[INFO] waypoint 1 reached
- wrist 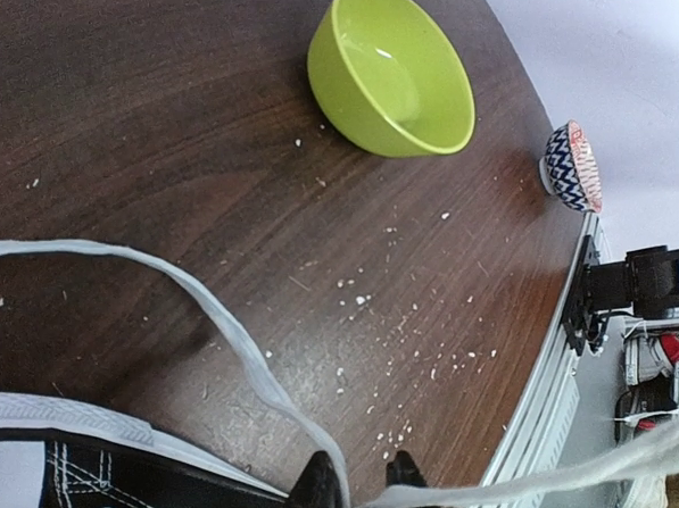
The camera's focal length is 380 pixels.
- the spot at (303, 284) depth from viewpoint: 18.6 cm
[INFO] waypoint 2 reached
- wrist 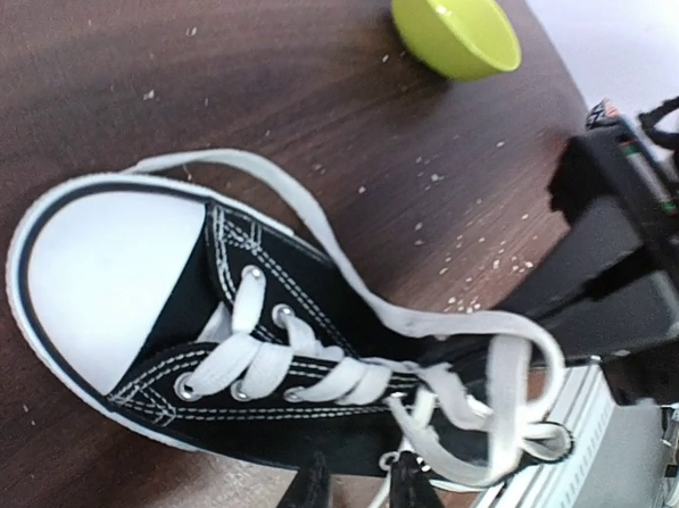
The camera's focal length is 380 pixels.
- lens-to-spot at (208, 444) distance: 10.7 cm
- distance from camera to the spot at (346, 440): 12.7 cm
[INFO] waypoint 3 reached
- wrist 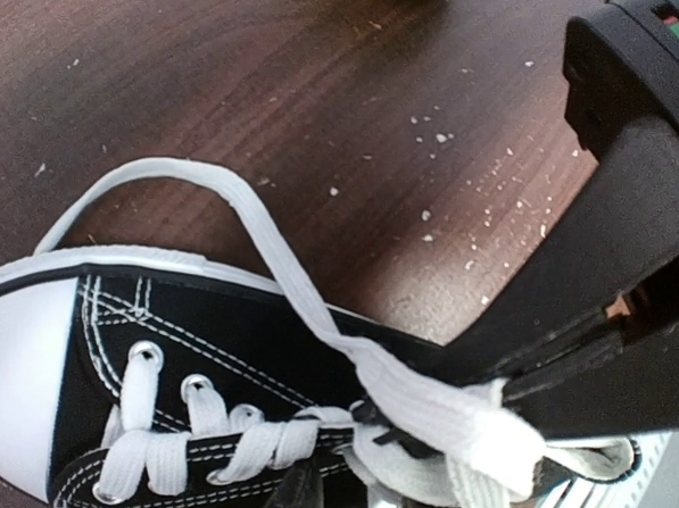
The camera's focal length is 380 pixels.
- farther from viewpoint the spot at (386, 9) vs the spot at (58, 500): the spot at (386, 9)
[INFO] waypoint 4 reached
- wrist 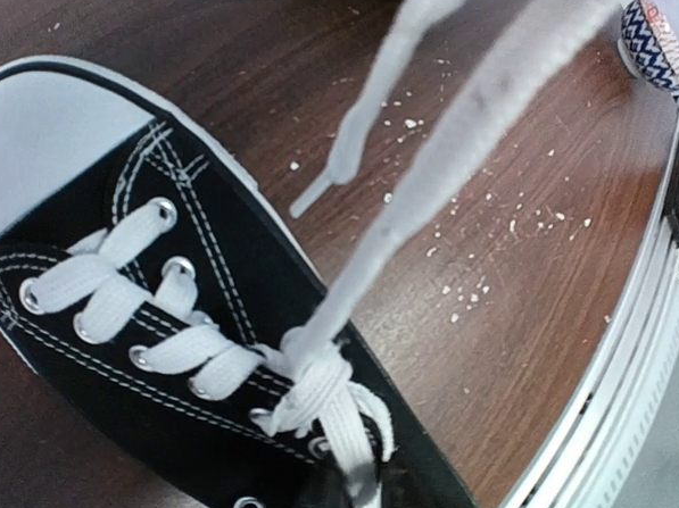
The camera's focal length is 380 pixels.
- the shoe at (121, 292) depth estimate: 7.9 cm
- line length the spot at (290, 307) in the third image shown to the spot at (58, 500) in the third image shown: 10.5 cm
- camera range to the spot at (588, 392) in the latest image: 20.2 cm
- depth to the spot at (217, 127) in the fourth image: 13.6 cm
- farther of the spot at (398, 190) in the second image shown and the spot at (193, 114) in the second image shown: the spot at (398, 190) in the second image shown
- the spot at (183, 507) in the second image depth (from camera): 11.9 cm
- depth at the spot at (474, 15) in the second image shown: 26.8 cm
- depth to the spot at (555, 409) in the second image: 26.2 cm
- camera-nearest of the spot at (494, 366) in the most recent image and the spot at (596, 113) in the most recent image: the spot at (494, 366) in the most recent image
